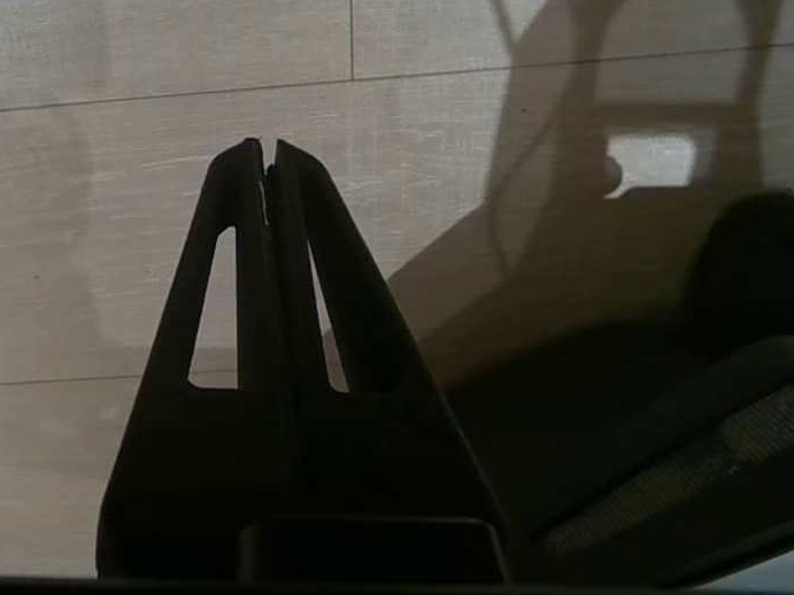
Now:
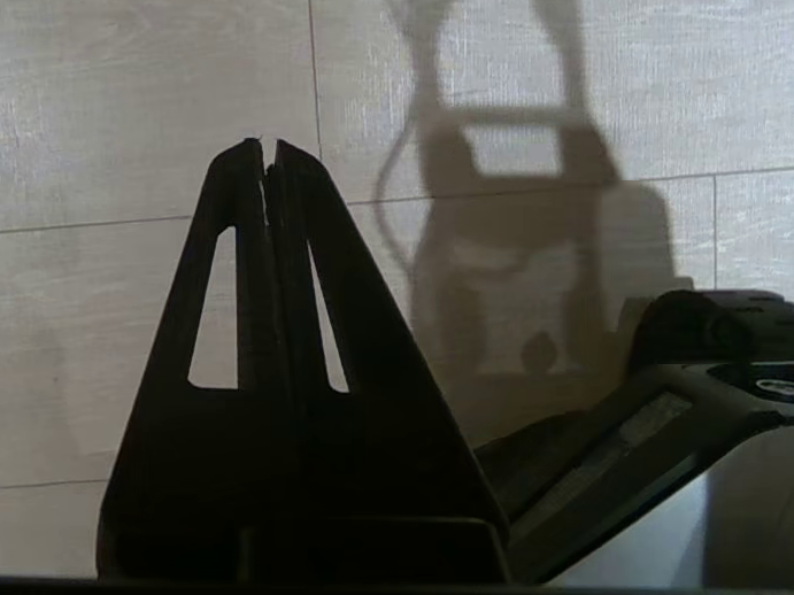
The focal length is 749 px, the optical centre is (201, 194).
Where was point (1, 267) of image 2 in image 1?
out of view
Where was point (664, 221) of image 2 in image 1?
[777, 97]
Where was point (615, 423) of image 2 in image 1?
[714, 413]
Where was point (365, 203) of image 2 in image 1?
[405, 77]
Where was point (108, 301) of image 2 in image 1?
[90, 194]
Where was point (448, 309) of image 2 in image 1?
[495, 201]
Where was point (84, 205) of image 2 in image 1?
[53, 81]
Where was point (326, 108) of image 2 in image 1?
out of view
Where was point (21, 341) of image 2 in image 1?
out of view
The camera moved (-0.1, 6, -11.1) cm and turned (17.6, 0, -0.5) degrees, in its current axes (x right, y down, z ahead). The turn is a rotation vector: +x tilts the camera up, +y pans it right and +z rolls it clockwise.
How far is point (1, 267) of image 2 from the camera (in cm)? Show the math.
Same point in image 1: out of view, so can't triangulate
Depth by eye ~ 54.9 cm
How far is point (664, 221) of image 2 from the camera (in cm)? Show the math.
Same point in image 1: (777, 97)
Lens distortion: small
Without the rotation = (777, 97) rotated by (-17.6, 0, 0.5) degrees = (782, 334)
Disparity in x = 782 - 664 = 118 px
Pixels from centre = 782 - 201 = 581 px
Depth = (focal length * move right - pixels from centre * move ahead) / disparity = (749 * (-0.1) - 581 * (-11.1)) / 118 = (-74.9 - (-6449.1)) / 118 = 6374.2 / 118 = 54.0 cm
